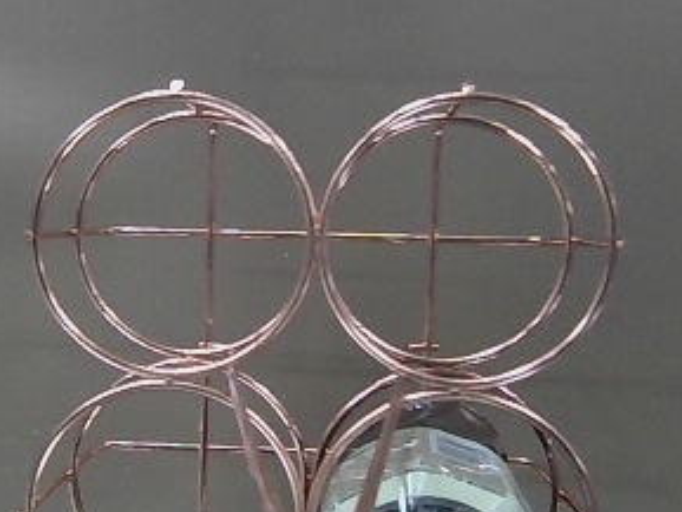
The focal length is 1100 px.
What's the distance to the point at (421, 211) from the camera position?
Roughly 51.0 cm from the viewpoint.
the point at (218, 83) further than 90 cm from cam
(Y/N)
N.
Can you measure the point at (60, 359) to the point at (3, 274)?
Roughly 4.9 cm in a straight line.
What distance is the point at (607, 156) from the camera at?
I'd say 50.8 cm.
